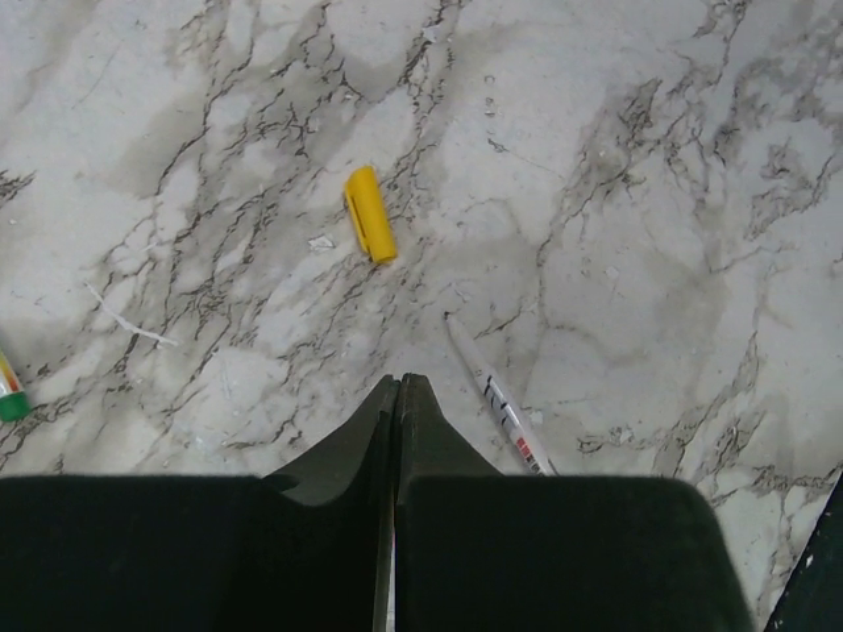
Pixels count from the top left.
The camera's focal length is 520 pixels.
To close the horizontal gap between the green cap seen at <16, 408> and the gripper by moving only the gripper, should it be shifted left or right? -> Left
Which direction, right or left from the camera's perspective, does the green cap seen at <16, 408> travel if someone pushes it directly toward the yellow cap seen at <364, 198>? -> Right
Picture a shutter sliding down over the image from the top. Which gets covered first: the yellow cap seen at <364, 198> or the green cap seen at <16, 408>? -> The yellow cap
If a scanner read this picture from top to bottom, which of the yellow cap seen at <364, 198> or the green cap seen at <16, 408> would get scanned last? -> The green cap
